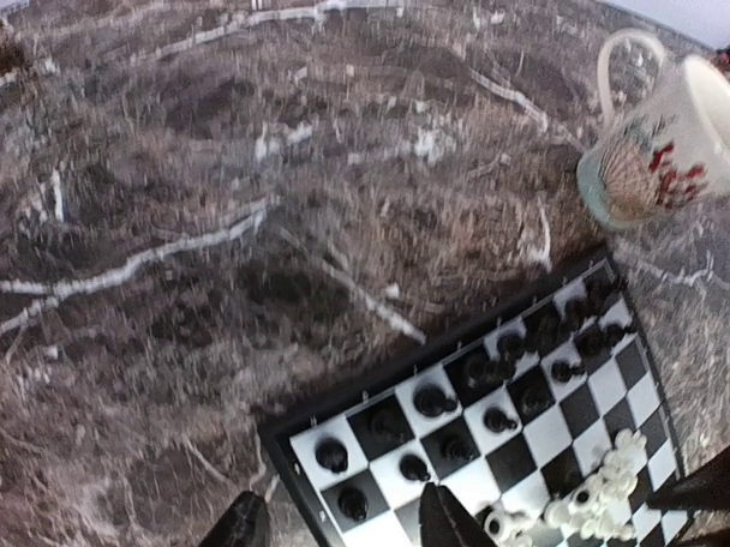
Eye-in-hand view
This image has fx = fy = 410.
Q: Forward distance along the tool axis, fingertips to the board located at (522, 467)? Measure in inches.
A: 3.9 in
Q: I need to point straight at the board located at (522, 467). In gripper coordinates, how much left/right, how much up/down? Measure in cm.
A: 11.5 cm right, 10.7 cm down
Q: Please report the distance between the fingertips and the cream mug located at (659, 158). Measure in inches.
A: 10.7 in
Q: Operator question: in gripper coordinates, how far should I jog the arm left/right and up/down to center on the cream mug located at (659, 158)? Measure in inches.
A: 8.1 in right, 3.3 in up
